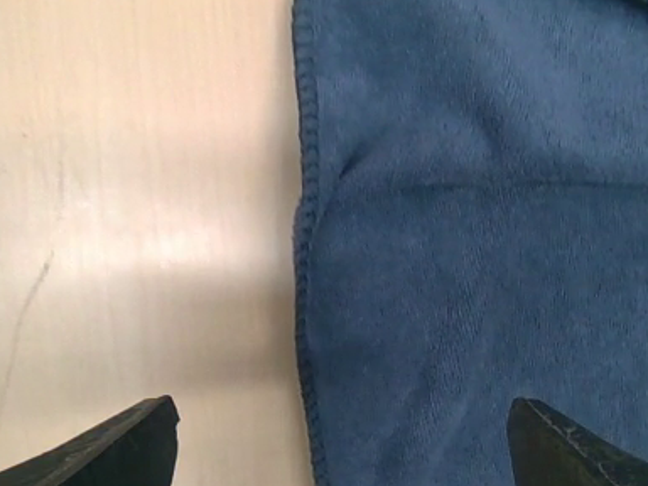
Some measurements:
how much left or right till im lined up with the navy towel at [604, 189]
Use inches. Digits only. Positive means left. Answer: -3.1
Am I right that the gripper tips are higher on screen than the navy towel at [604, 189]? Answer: no
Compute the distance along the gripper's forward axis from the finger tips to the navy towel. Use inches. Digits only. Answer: 3.2
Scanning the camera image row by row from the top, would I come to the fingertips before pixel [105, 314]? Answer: no
